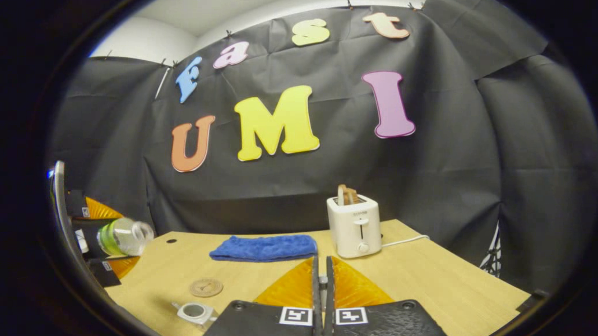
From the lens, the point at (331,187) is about twenty-five inches away.
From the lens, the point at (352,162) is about twenty-four inches away.
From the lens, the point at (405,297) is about eight inches away.
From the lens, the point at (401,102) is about twenty-one inches away.
